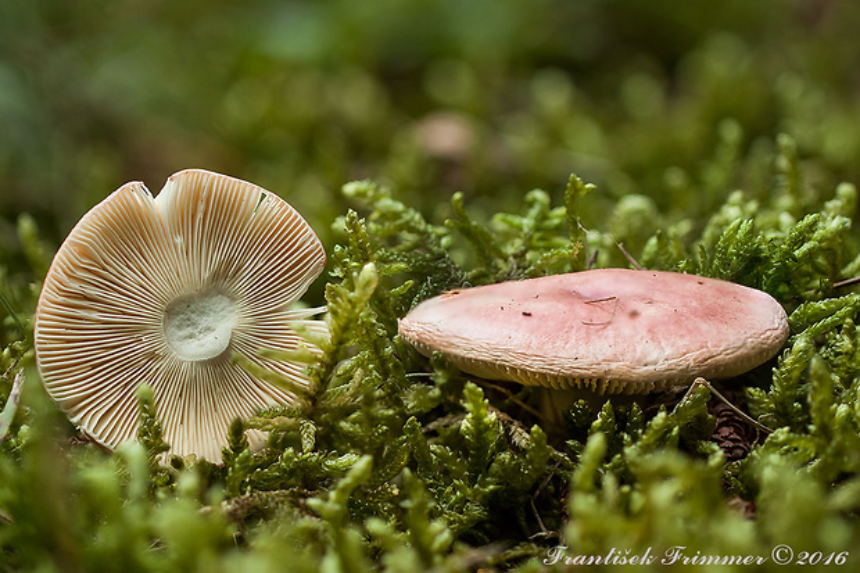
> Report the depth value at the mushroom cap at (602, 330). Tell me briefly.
From the lens, the mushroom cap at (602, 330) is about 181 millimetres away.
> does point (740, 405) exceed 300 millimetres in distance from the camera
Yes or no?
No.
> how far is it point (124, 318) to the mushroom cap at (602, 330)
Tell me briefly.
From point (124, 318) to the mushroom cap at (602, 330) it is 97 millimetres.
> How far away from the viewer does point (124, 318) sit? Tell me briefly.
From the lens, point (124, 318) is about 199 millimetres away.
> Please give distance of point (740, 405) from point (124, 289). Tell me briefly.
Between point (740, 405) and point (124, 289), the distance is 132 millimetres.
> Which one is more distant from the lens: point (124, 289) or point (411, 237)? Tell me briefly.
Between point (124, 289) and point (411, 237), the object deeper in the scene is point (411, 237).
